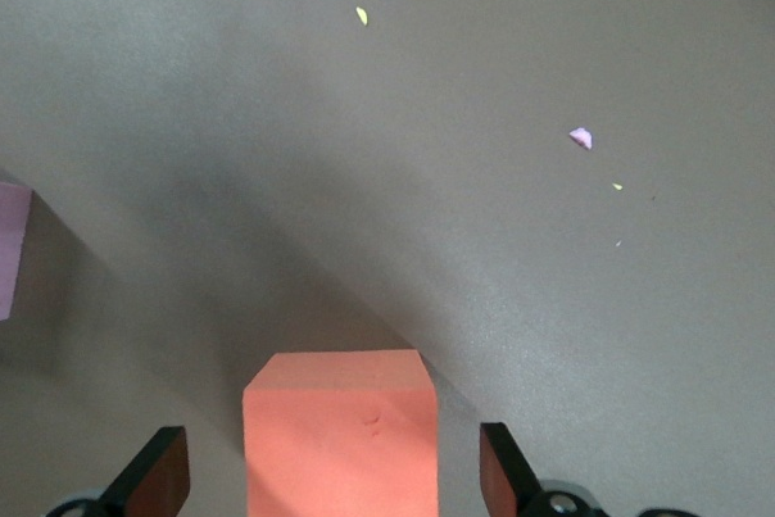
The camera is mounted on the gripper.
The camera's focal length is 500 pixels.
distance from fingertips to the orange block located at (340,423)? 0.6 centimetres
